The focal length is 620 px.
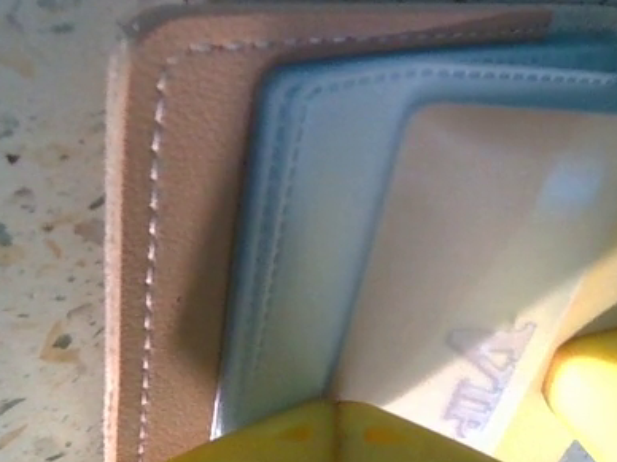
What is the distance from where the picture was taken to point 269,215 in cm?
6.7

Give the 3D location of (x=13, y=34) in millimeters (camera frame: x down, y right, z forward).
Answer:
(-16, -24, 51)

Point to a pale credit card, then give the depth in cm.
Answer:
(533,226), 8.8 cm

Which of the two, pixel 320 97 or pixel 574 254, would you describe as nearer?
pixel 320 97

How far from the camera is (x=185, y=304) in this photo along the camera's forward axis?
7.1 centimetres

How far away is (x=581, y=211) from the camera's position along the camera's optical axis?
8.9 centimetres

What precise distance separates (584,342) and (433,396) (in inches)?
1.05

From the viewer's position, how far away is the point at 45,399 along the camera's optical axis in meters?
0.073

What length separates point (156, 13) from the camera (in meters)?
0.056

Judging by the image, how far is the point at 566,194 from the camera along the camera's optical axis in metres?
0.087

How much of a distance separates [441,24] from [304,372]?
48mm

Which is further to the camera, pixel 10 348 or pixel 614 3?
pixel 614 3

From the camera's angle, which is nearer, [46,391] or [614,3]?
[46,391]

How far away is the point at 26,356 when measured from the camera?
0.223ft

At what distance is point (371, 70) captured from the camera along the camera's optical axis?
0.064 meters

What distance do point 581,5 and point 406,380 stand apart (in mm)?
62

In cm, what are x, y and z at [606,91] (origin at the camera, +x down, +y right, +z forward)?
(-2.0, 4.3, 8.7)

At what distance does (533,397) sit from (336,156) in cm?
7.2
